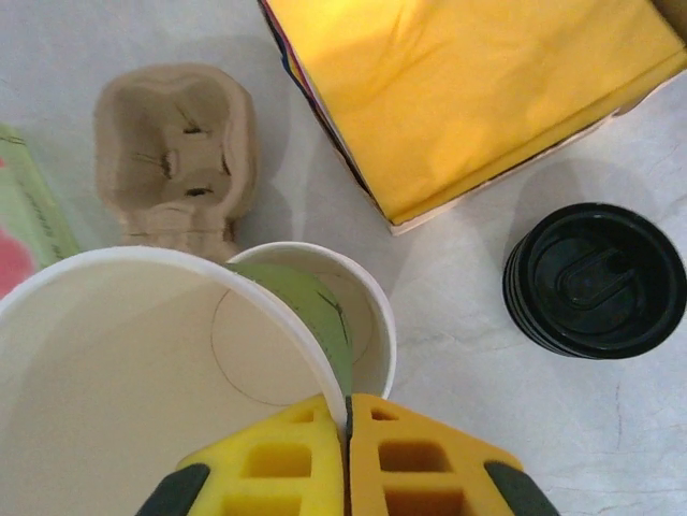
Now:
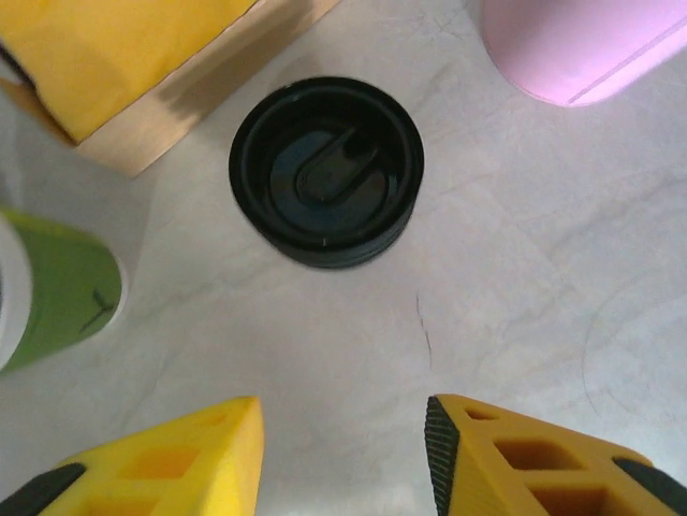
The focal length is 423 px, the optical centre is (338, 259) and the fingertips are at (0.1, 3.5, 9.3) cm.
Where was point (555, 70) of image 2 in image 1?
out of view
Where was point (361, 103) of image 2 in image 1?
[637, 236]
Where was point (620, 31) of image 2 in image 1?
out of view
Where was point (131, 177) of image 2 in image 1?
[393, 235]
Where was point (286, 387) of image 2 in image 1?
[488, 432]
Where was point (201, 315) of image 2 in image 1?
[429, 359]
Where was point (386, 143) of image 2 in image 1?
[646, 274]
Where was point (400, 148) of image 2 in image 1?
[663, 286]
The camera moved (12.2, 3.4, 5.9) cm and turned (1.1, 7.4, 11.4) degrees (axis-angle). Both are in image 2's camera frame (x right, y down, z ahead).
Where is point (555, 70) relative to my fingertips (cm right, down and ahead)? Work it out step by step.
Match in image 1: out of view, so can't triangulate
Depth ≈ 22.2 cm
Right of the camera = (x - centre x) × depth / focal length = (555 - 338) × 22.2 / 423 = 11.4 cm
Down from the camera = (y - centre y) × depth / focal length = (70 - 259) × 22.2 / 423 = -9.9 cm
Offset = (right, down, depth) - fingertips = (11.4, -9.9, 22.2) - (0.1, 3.5, 9.3) = (11.3, -13.4, 12.9) cm
Between the fingers? no
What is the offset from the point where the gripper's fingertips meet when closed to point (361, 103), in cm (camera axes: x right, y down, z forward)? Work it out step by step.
Match in image 1: (637, 236)
Lens distortion: small
Without the rotation = (637, 236) rotated by (-1.1, -7.4, -11.4) degrees = (553, 197)
Parallax in x = 553 - 361 = 192 px
Pixels from centre = 553 - 338 = 215 px
Depth = (focal length × move right - pixels from centre × move ahead) / parallax = (423 × 12.2 - 215 × 5.9) / 192 = (5160.6 - 1268.5) / 192 = 3892.1 / 192 = 20.3 cm
Right of the camera = (x - centre x) × depth / focal length = (361 - 338) × 20.3 / 423 = 1.1 cm
Down from the camera = (y - centre y) × depth / focal length = (103 - 259) × 20.3 / 423 = -7.5 cm
Offset = (right, down, depth) - fingertips = (1.1, -7.5, 20.3) - (0.1, 3.5, 9.3) = (1.0, -11.0, 11.0) cm
Between the fingers? no
